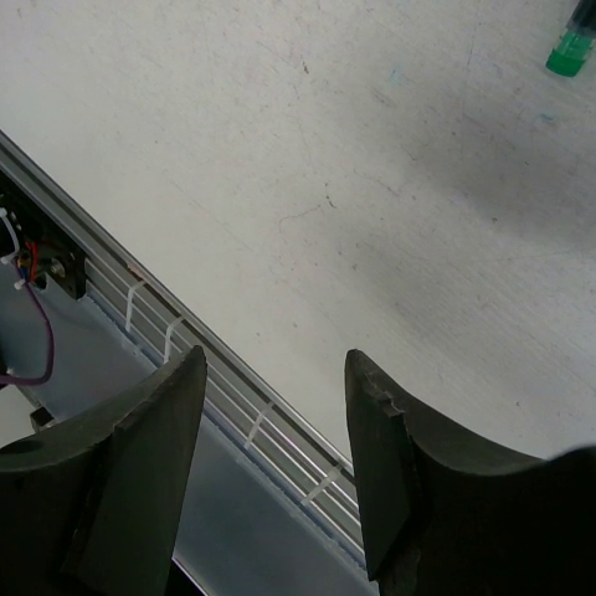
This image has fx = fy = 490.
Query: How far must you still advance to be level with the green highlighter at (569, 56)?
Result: 60 millimetres
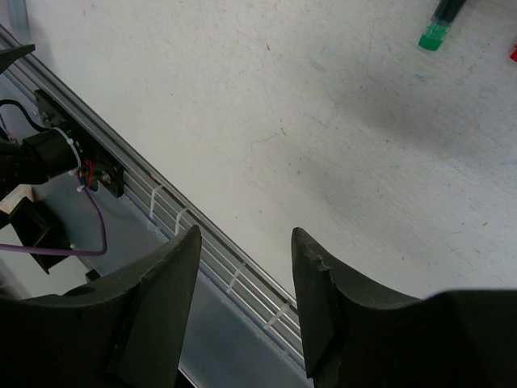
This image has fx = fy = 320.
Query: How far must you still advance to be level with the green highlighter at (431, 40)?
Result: 68 millimetres
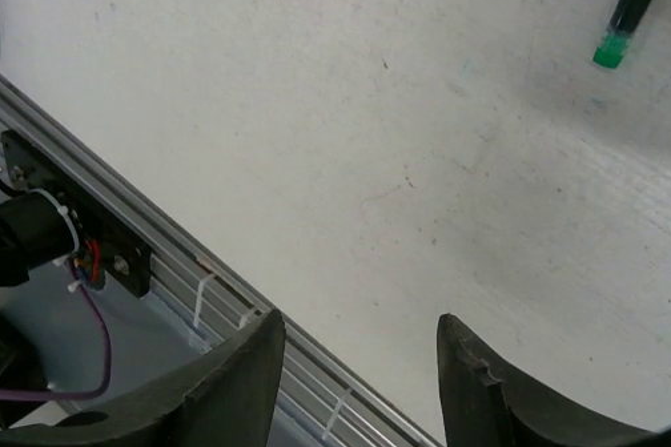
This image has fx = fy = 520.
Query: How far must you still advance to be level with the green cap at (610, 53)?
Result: 92 millimetres
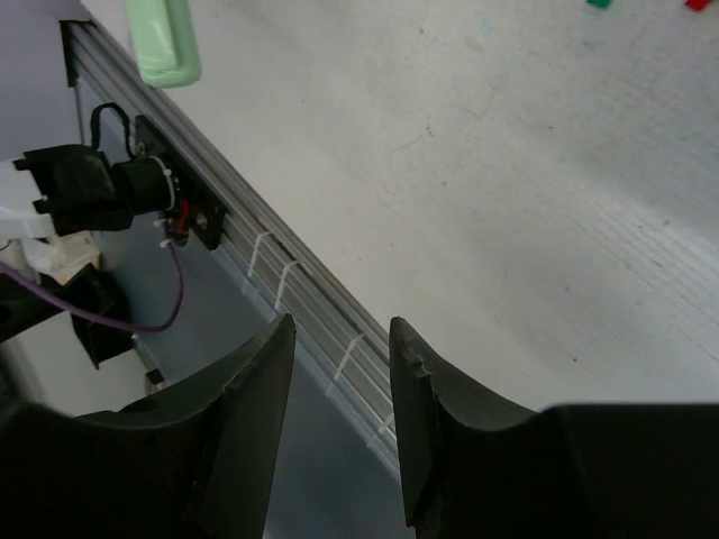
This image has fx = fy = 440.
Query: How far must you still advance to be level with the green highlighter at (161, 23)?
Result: 85 millimetres
